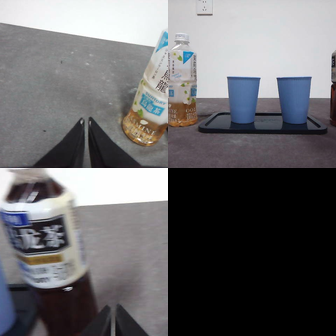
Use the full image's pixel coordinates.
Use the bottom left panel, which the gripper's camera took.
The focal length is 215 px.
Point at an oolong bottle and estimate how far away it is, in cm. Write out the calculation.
Pixel: (48, 255)
Opposite edges: (14, 254), (78, 229)
Size in the image = sqrt((78 - 14)^2 + (254 - 229)^2) = 69 px
True size: about 5.9 cm
Distance = focal length * true size / size in the image = 215 * 5.9 / 69 = 18.4 cm
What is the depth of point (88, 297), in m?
0.225
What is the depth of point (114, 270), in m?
0.366
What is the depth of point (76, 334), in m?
0.227
